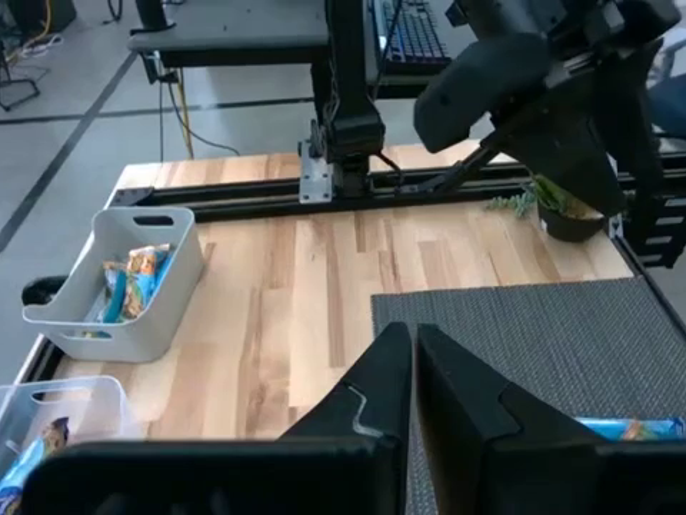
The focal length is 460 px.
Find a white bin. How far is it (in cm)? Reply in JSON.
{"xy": [129, 228], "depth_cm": 63.4}
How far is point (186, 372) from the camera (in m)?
0.524
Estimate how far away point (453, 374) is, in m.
0.078
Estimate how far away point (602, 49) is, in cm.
24.5
